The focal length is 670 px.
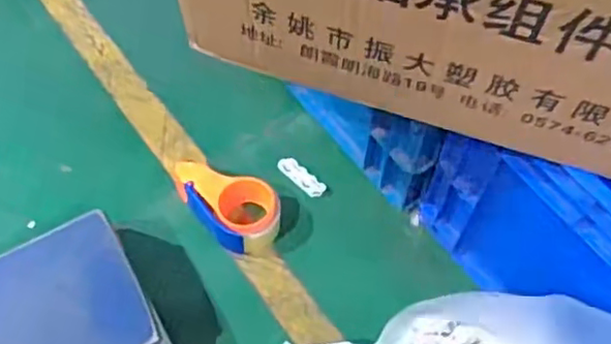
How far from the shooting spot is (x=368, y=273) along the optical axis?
3.120ft

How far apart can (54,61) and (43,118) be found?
4.75 inches

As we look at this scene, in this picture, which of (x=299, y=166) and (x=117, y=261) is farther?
(x=299, y=166)

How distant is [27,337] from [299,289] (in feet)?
1.13

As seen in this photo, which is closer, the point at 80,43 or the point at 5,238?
the point at 5,238

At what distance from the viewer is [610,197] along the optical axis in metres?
0.61

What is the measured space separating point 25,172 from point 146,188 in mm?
183

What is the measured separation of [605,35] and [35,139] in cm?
88.2

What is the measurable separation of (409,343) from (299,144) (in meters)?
0.44

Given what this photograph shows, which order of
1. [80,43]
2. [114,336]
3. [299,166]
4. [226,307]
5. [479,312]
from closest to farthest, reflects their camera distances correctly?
[479,312]
[114,336]
[226,307]
[299,166]
[80,43]

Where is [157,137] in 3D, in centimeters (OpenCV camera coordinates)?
(-23.4, -5.4, 105.7)

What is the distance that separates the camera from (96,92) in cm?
113.5

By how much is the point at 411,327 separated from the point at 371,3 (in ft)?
1.05

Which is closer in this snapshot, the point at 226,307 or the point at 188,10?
the point at 188,10

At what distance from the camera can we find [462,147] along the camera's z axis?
0.78m

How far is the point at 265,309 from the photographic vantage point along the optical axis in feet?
2.94

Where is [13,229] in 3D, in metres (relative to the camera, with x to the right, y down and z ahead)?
(-0.422, 0.084, 0.967)

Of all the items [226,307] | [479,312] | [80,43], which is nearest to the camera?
[479,312]

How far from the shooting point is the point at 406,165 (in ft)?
2.92

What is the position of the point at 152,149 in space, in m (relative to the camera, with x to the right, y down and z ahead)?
(-0.240, -0.036, 1.051)

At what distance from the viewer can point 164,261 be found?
0.93 m

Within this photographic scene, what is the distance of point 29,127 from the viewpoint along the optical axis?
1079mm

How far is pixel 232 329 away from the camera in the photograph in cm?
88.3
